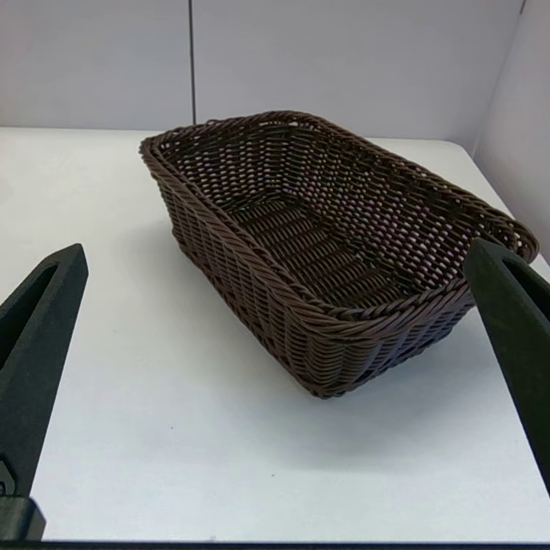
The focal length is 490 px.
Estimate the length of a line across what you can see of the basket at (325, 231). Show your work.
Physical size: about 19.1 cm
Edge pixels: (224, 300), (391, 152)
Apparent size = sqrt((391 - 224)^2 + (300 - 152)^2) = 223 px
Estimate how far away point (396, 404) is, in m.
0.32
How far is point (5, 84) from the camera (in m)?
0.65
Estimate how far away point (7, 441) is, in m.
0.08
